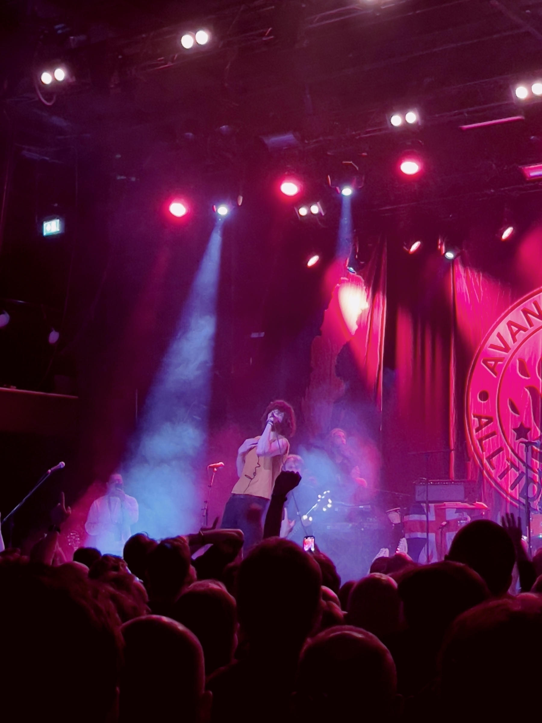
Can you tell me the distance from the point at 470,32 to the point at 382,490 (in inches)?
227

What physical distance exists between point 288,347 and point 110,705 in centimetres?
1004

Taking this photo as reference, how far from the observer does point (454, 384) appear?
10125 millimetres

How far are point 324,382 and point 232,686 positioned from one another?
30.3 feet

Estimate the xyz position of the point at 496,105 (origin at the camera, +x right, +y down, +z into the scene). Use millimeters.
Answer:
(2445, -2767, 7793)

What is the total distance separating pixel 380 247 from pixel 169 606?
28.9 ft

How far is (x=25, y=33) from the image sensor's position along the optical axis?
712 centimetres

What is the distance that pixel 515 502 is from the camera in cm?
948

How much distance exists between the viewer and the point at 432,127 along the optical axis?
8445 millimetres

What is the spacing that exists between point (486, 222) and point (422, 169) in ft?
5.57

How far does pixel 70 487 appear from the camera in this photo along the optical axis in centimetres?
1034

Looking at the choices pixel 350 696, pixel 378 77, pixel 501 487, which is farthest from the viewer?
pixel 501 487

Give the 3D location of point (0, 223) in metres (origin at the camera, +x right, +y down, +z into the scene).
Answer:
(-3.18, -1.61, 8.46)

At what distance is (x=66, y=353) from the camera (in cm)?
1063

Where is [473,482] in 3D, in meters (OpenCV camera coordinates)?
(2.70, 1.62, 9.60)

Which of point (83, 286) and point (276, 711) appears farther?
point (83, 286)

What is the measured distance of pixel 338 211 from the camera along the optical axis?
412 inches

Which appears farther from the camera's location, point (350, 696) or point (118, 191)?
point (118, 191)

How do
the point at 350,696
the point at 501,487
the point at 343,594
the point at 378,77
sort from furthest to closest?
the point at 501,487
the point at 378,77
the point at 343,594
the point at 350,696

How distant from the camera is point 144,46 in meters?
7.30

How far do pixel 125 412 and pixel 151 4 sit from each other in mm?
5891

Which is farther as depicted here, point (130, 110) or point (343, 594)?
point (130, 110)

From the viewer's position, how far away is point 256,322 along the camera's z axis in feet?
36.0
